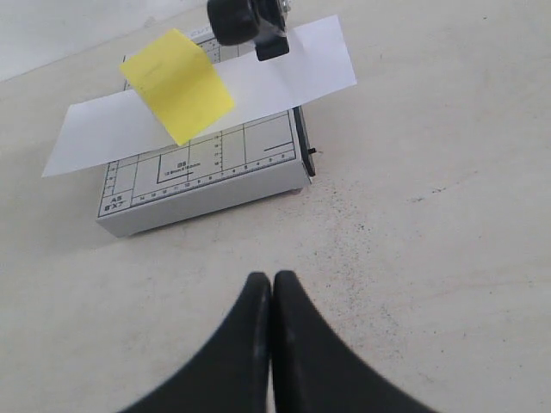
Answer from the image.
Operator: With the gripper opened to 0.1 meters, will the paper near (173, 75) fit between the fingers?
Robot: yes
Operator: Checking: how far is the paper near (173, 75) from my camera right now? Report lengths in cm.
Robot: 33.2
